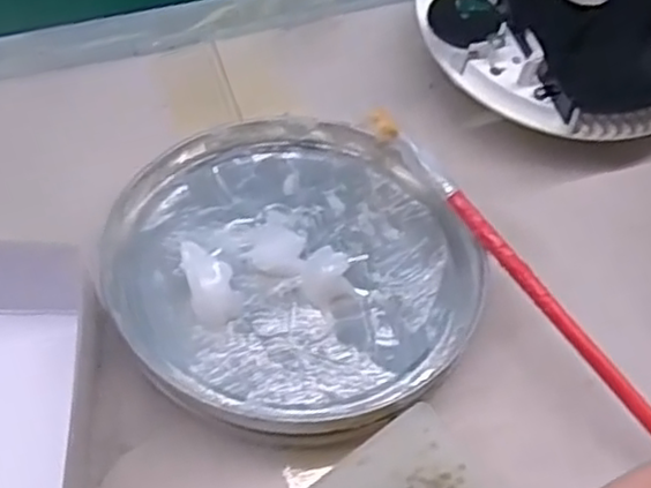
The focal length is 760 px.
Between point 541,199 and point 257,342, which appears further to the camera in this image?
point 541,199

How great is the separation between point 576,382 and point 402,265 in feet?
0.235

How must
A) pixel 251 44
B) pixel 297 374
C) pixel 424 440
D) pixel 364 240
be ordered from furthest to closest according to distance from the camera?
pixel 251 44 > pixel 364 240 > pixel 297 374 > pixel 424 440

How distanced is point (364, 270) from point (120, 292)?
85 mm

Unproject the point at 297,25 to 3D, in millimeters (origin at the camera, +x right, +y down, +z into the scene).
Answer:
(-14, -97, 357)

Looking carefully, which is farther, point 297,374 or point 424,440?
point 297,374

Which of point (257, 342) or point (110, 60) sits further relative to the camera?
point (110, 60)

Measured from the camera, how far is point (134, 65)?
0.338 meters

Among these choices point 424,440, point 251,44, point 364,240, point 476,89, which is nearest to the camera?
point 424,440

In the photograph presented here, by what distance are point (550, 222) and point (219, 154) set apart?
132mm

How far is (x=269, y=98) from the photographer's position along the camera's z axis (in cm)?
33.0

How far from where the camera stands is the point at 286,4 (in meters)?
0.364

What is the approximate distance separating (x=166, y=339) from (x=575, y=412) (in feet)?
0.452

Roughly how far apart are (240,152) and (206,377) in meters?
0.103

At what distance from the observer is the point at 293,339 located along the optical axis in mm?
254

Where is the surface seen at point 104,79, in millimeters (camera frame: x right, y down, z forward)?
(-96, -70, 333)

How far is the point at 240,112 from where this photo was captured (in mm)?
324

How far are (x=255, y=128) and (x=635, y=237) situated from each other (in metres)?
0.153

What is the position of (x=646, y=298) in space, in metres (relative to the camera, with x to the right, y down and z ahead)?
(0.117, 0.021, 0.285)

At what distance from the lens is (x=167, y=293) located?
0.261 metres

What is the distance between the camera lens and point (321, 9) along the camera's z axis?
362 mm

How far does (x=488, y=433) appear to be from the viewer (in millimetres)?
250

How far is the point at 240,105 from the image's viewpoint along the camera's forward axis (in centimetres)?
32.6
